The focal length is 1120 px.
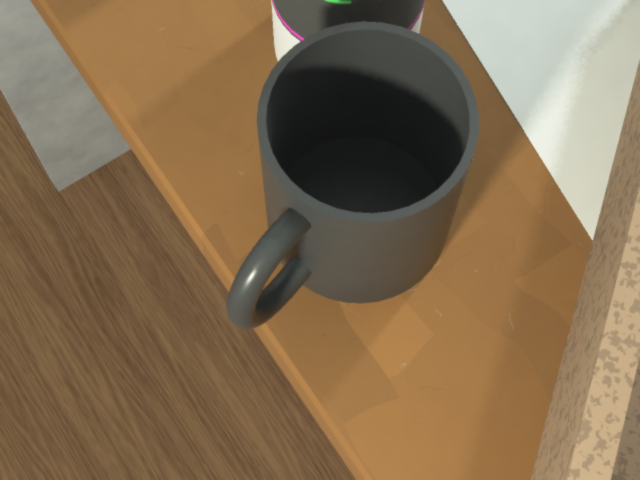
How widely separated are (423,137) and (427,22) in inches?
2.81

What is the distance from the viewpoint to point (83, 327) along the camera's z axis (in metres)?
1.359

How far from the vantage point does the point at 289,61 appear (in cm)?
36.9

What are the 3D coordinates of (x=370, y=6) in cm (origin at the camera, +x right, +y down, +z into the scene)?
(1.8, -8.2, 39.1)

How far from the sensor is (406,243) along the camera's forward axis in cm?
37.5

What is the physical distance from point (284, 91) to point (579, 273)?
0.140 metres

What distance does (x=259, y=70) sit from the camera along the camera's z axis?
465 millimetres

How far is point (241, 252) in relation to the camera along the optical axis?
1.435 feet

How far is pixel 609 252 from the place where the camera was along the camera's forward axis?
38.7 centimetres

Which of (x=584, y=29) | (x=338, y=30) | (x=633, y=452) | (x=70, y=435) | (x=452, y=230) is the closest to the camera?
(x=338, y=30)

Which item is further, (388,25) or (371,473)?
(371,473)

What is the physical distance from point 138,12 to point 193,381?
35.64 inches

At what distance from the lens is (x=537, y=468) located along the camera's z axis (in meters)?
0.399

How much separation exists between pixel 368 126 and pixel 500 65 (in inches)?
2.66

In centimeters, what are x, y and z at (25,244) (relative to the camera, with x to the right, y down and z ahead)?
(-36.8, 0.6, 139.6)

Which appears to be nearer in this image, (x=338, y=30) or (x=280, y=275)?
(x=338, y=30)

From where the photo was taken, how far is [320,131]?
0.437 metres

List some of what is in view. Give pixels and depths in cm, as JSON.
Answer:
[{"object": "mug", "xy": [359, 154], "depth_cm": 44.8}]
